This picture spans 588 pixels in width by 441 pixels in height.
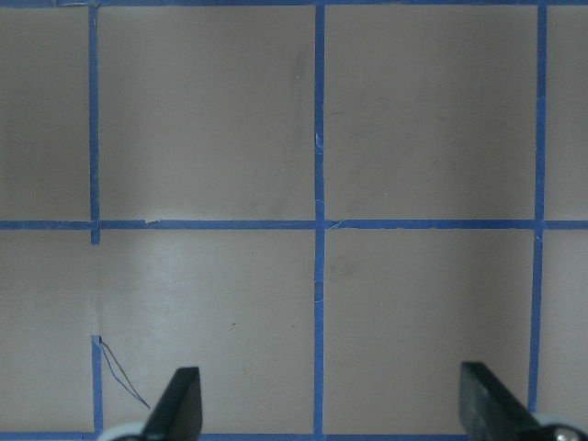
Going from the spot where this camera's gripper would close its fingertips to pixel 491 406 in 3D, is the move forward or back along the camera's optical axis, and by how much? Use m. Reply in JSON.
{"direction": "back", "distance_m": 0.039}

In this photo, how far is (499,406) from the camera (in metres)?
0.117

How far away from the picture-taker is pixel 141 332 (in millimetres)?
475

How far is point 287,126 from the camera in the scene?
18.18 inches

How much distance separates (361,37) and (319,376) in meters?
0.372

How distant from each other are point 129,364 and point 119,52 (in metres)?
0.342

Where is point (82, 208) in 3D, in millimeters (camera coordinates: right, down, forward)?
(-235, -14, 469)

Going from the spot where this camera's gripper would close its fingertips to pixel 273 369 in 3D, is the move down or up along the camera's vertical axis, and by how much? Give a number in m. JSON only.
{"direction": "down", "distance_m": 0.109}

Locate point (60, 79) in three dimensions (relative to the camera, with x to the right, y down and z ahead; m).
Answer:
(-0.255, -0.153, 0.461)

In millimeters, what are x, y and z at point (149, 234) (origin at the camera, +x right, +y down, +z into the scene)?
(-161, 16, 470)

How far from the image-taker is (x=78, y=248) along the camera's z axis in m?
0.471

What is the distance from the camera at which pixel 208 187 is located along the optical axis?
46.6cm

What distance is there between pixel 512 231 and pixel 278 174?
0.262 m

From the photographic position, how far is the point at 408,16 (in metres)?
0.454

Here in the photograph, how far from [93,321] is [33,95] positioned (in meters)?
0.256

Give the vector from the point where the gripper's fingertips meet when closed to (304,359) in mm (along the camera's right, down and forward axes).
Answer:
(-2, 97, 315)

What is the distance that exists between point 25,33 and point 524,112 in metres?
0.545

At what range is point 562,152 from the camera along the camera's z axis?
1.510 ft

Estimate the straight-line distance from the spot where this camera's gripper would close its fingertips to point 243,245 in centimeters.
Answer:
31.8

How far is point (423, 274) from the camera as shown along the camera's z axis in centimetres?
46.9

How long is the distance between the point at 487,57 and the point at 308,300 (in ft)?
1.068

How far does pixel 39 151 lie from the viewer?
46.6 cm
